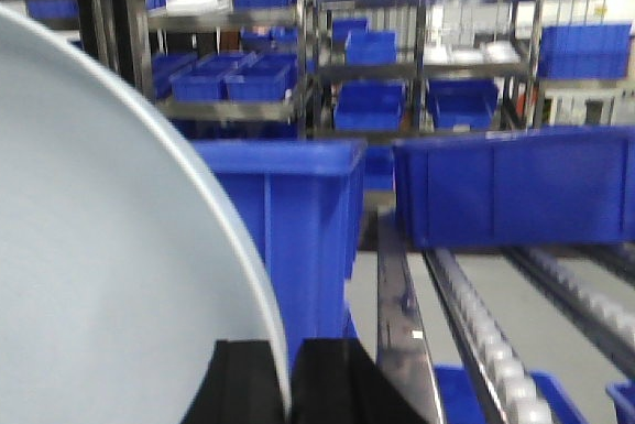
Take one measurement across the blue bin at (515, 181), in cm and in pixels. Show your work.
Physical span: about 17.7 cm
Edges: (514, 132), (517, 243)
Apparent span = sqrt((517 - 514)^2 + (243 - 132)^2) = 111 px
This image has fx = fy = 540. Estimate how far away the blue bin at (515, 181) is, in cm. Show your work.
Distance = focal length * physical span / apparent span = 540 * 17.7 / 111 = 86.1 cm
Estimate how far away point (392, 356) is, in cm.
40.6
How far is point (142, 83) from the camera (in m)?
0.922
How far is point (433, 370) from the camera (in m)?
0.385
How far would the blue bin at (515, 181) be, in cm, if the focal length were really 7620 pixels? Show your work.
Distance = focal length * physical span / apparent span = 7620 * 17.7 / 111 = 1215.1 cm
